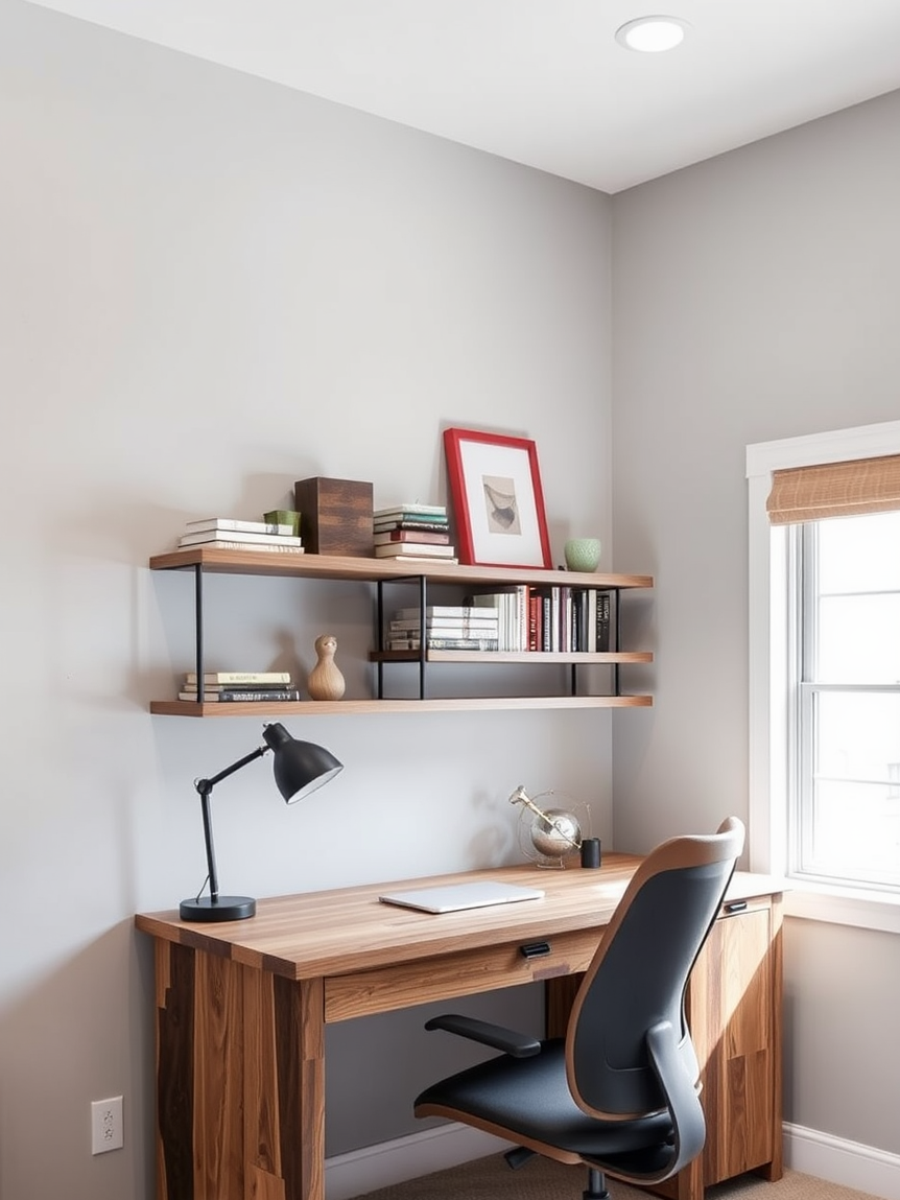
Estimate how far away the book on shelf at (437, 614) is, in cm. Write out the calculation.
Edges: (394, 615), (497, 614)
Real size ≈ 25.8 cm
Size in pixels = sqrt((497 - 394)^2 + (615 - 614)^2) = 103 px
Focal length ≈ 1280 px
Depth = focal length * real size / size in pixels = 1280 * 25.8 / 103 = 320.6 cm
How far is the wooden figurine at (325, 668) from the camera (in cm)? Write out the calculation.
Edges: (326, 634), (326, 701)
Real size ≈ 15.8 cm
Size in pixels = 701 - 634 = 67 px
Depth = focal length * real size / size in pixels = 1280 * 15.8 / 67 = 301.9 cm
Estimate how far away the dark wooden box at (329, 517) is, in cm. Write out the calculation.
Edges: (294, 507), (373, 507)
Real size ≈ 18.6 cm
Size in pixels = 373 - 294 = 79 px
Depth = focal length * real size / size in pixels = 1280 * 18.6 / 79 = 301.4 cm
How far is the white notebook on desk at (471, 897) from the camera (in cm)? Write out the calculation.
Edges: (379, 900), (543, 893)
Real size ≈ 38.7 cm
Size in pixels = sqrt((543 - 379)^2 + (900 - 893)^2) = 164 px
Depth = focal length * real size / size in pixels = 1280 * 38.7 / 164 = 302.0 cm
